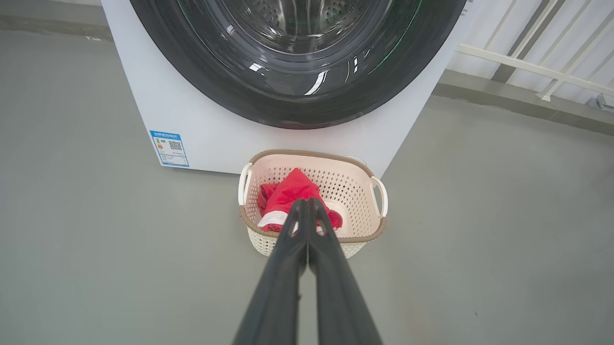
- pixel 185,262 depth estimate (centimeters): 46.8
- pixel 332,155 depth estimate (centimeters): 56.3
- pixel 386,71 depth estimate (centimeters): 39.0
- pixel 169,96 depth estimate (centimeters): 46.4
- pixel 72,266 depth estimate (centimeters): 42.9
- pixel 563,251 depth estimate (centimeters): 64.0
